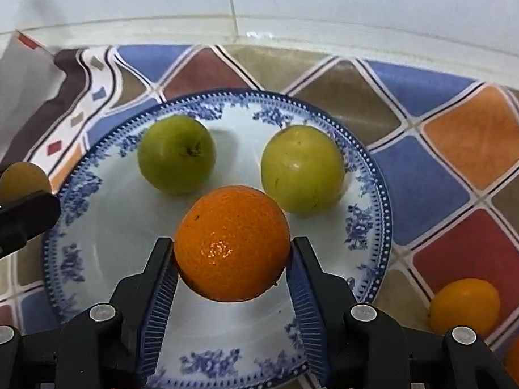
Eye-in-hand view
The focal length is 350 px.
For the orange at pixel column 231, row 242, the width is 3.6 cm.
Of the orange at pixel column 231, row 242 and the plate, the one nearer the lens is the orange.
